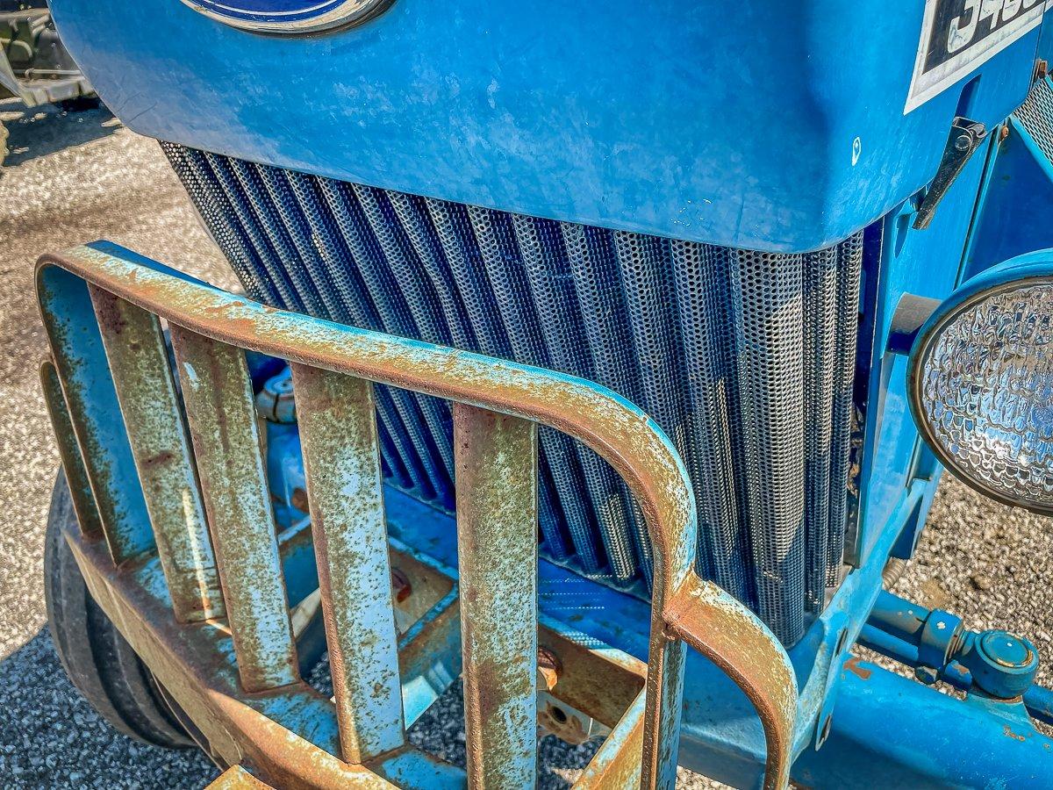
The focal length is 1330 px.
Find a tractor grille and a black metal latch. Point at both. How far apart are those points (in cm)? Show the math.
Tractor grille: pixel (600, 327), depth ~ 97.9 cm
Black metal latch: pixel (949, 165), depth ~ 95.6 cm
Gap in the image plane ~ 27.4 cm
Depth gap = 97.9 - 95.6 = 2.3 cm
Total distance = sqrt(gap in the image plane**2 + depth gap**2) = sqrt(27.4**2 + 2.3**2) = 27.5 cm
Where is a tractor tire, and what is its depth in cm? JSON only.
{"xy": [114, 653], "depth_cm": 147.5}
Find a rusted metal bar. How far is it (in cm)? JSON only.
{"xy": [353, 557], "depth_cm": 92.2}
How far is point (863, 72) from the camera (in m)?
0.794
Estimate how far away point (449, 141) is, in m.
0.921
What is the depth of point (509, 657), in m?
0.903
